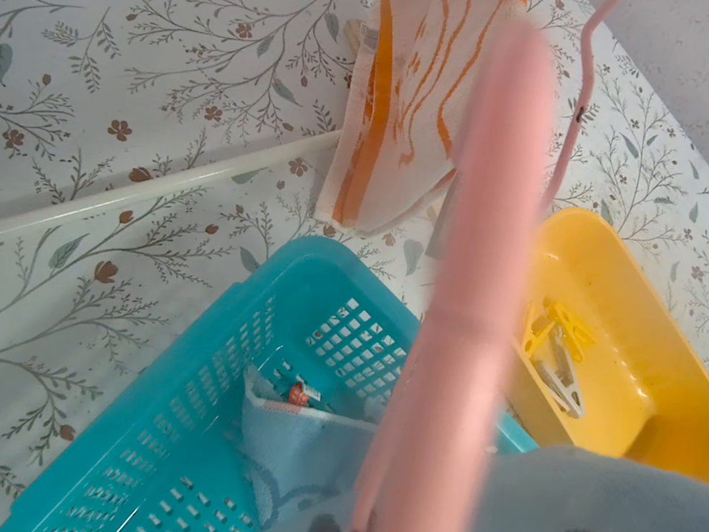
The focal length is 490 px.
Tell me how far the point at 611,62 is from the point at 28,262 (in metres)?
0.662

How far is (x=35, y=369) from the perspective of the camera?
0.320 m

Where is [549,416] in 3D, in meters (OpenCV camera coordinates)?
(0.153, 0.111, 0.379)

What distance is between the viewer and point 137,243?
1.174 ft

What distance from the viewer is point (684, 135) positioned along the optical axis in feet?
2.044

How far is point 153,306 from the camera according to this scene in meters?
0.351

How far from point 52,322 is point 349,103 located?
0.911 feet

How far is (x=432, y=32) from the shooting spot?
1.146 ft

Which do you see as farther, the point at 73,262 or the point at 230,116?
the point at 230,116

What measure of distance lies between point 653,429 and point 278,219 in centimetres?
39.7

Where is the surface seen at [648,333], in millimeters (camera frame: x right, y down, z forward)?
(277, 60, 453)

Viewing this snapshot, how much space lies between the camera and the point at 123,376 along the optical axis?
0.334 metres

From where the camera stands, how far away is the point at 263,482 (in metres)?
0.318

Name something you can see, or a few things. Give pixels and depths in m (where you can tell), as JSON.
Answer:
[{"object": "pink hanger", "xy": [457, 299]}, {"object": "white towel", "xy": [419, 79], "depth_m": 0.355}]

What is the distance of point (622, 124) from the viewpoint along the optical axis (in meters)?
0.586

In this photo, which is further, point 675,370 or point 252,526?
point 675,370

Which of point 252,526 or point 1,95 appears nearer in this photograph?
point 252,526

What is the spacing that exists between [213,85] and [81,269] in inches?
6.83
